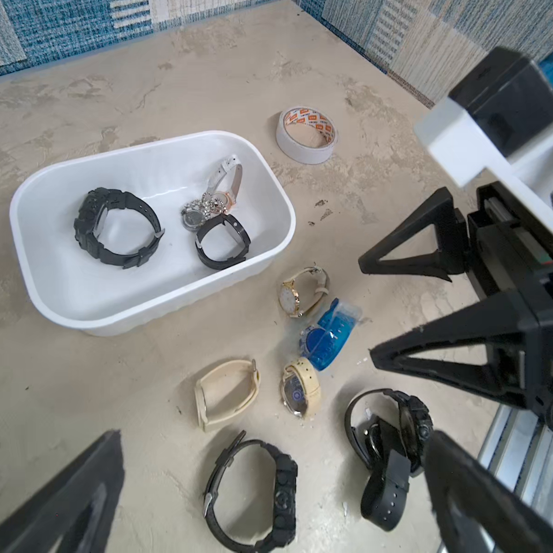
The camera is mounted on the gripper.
Scanning sideways across the image, starting from which edge, right or left, would the white storage box at (x=98, y=298) turn up sooner?
Left.
If the gripper needs to retreat from the tape roll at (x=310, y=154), does it go right or left from the camera's viewpoint?
Left.
If a sonar at the camera pinged, whose echo would come back first, the black-strapped watch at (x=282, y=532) or the tape roll?
The black-strapped watch.
Suppose someone insists the tape roll is not closer to the camera than the black-strapped watch. Are they right or wrong?
Right.
Does the white storage box at (x=98, y=298) appear somewhere other than left of the photo's centre?
No.
